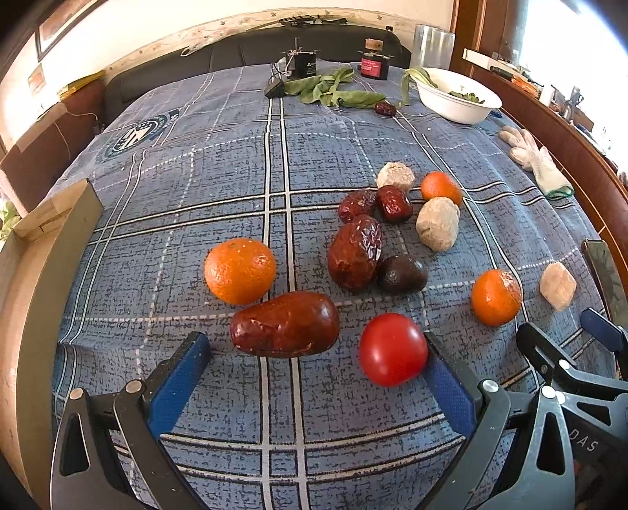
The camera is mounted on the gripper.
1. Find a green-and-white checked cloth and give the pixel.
Not visible.
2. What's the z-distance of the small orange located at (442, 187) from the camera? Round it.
6 in.
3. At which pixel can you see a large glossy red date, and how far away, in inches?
(285, 325), 4 in
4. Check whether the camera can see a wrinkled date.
Yes.
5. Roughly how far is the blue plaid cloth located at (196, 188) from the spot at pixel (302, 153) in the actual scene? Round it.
4 in.
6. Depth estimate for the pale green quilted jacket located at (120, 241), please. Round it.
No pale green quilted jacket in this image.
